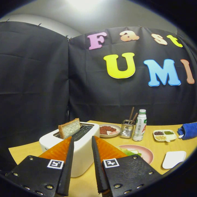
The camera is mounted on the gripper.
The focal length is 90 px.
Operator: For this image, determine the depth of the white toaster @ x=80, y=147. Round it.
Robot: 17 cm
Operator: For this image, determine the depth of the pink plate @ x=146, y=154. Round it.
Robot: 27 cm
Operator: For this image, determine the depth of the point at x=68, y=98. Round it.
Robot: 104 cm
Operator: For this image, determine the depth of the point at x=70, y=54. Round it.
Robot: 105 cm
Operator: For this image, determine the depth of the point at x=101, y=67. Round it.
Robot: 90 cm
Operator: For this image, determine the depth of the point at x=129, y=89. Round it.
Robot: 79 cm
